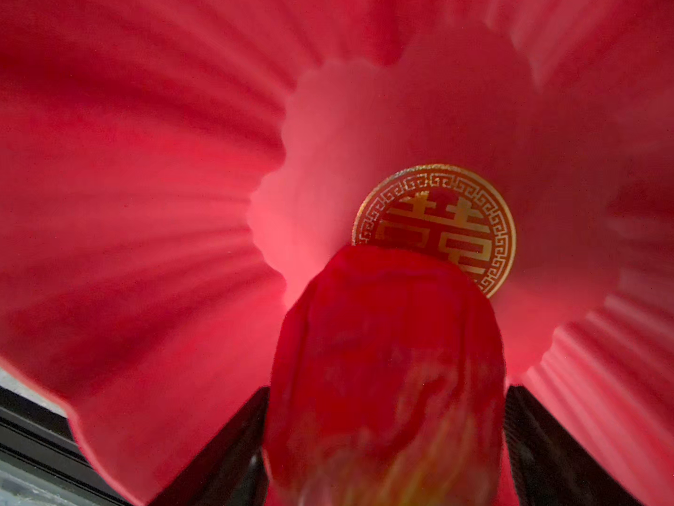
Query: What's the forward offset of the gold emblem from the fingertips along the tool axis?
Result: The gold emblem is 1.6 inches ahead.
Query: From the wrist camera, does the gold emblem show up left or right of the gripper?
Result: Should be right.
